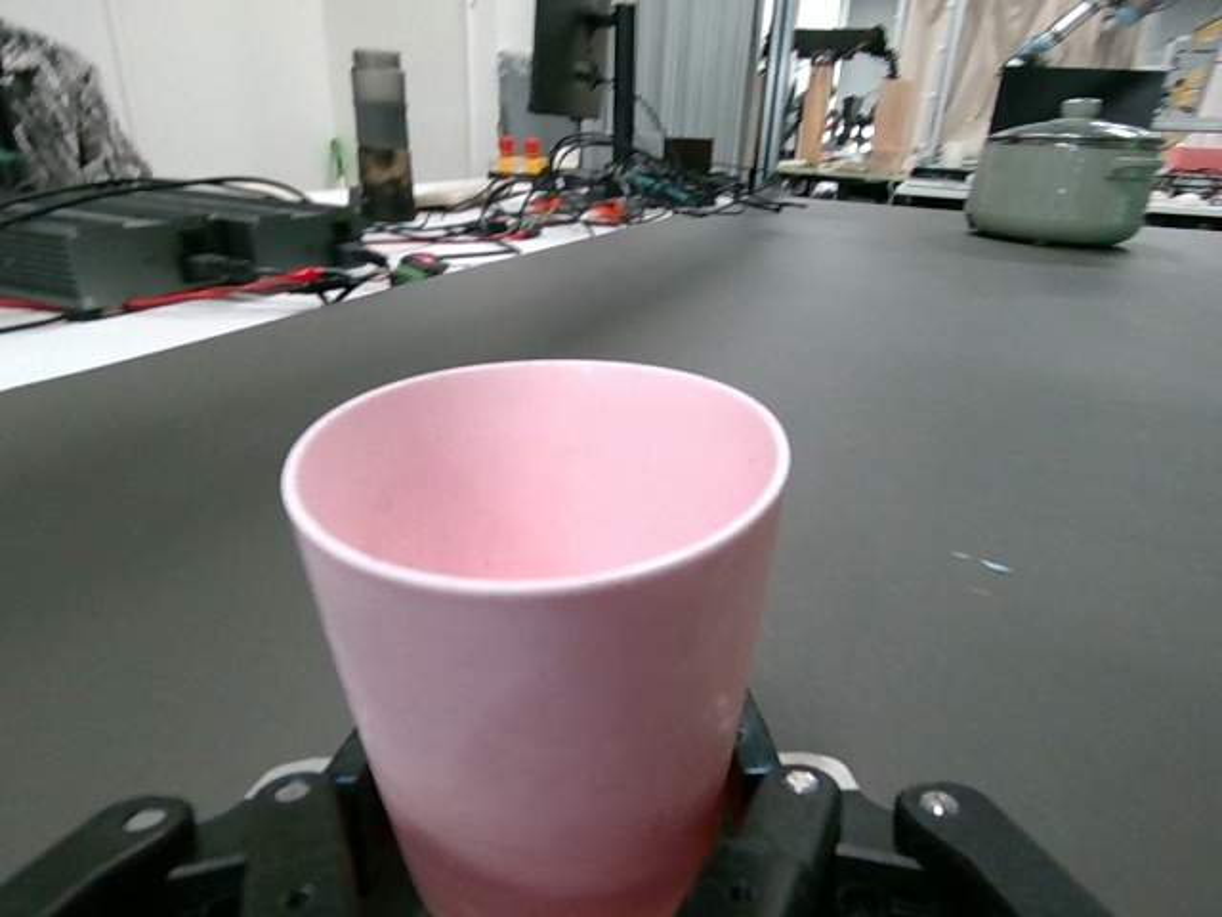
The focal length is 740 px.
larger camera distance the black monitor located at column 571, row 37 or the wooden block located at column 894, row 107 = wooden block
